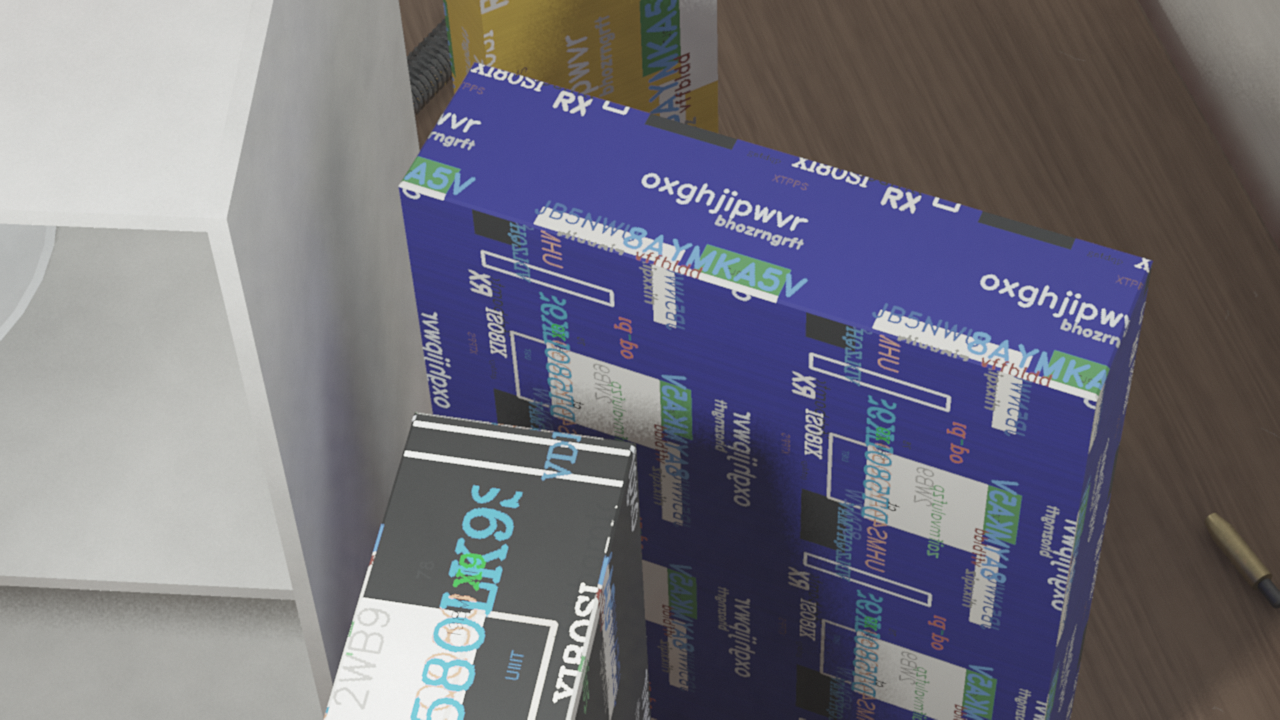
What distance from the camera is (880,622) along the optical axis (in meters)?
0.868

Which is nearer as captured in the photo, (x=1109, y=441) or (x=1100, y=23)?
(x=1109, y=441)

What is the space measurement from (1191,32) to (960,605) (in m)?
0.435

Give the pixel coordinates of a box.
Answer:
(789, 399)

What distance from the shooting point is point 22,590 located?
1022 millimetres

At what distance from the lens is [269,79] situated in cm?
72.9

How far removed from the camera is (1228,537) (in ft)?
3.344

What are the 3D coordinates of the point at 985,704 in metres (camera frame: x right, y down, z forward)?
(0.107, 0.107, 0.880)

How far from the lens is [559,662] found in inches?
26.16

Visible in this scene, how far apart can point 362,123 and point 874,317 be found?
0.196 metres

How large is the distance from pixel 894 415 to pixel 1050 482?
0.152 ft

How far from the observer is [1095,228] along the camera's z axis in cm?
111.9

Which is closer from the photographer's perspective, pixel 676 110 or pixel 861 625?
pixel 861 625

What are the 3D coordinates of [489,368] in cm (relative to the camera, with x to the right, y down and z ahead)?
(-4.5, 0.3, 84.6)

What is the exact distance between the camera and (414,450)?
703 mm

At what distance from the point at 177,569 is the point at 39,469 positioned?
5.8cm

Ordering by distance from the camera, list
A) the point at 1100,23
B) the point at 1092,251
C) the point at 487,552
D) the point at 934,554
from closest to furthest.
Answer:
the point at 487,552, the point at 1092,251, the point at 934,554, the point at 1100,23

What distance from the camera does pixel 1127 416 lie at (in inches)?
41.86
